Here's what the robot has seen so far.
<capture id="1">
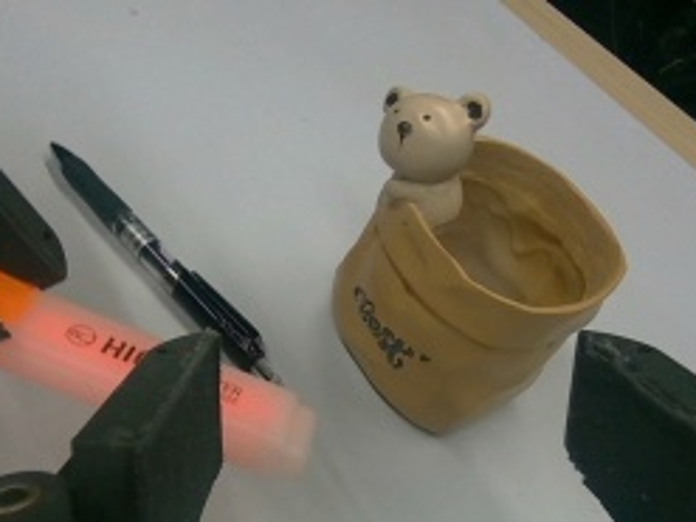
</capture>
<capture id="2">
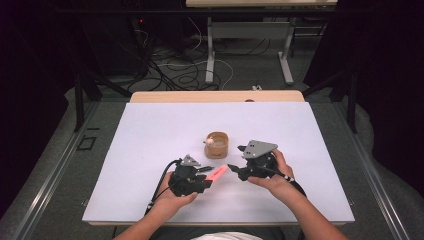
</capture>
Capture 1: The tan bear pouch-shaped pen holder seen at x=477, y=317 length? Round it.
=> Around 10 centimetres.
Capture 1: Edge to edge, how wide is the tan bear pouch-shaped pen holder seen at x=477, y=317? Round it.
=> Around 7 centimetres.
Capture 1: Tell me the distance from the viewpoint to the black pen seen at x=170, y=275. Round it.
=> Around 23 centimetres.
